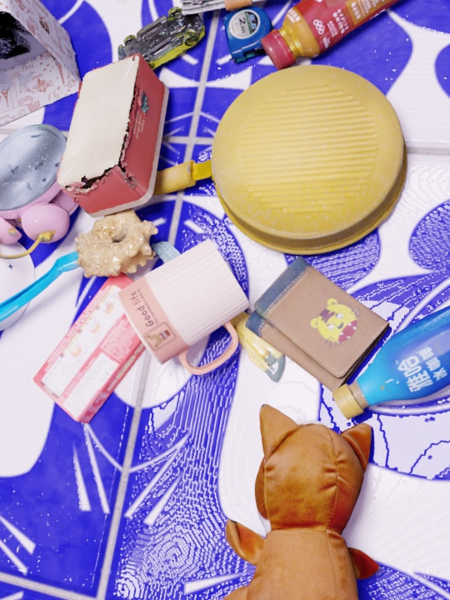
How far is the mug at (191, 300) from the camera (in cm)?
75.0
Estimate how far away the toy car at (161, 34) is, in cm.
87.0
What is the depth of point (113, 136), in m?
0.772
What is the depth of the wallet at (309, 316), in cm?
74.5
